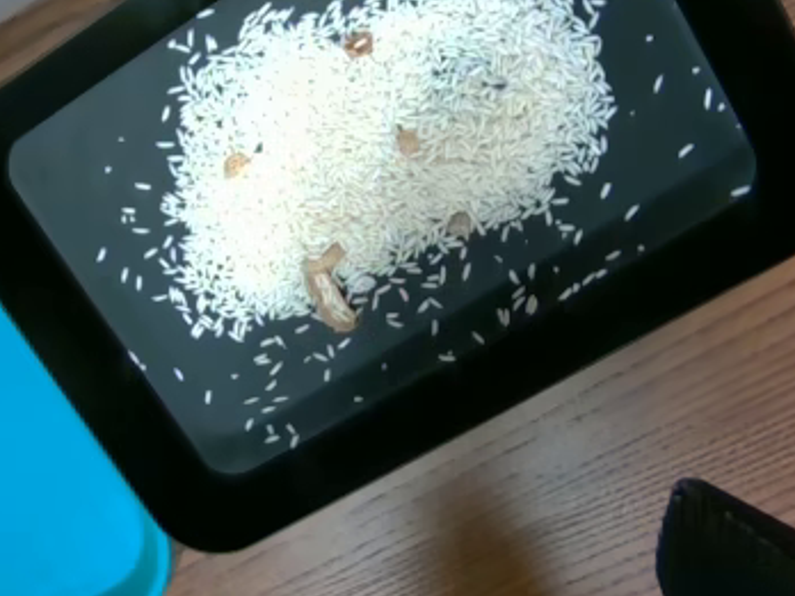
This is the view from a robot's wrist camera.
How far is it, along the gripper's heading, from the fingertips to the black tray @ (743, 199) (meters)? 0.191 m
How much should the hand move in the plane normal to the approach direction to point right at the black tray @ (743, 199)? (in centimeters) right: 16.6 cm, down: 2.9 cm
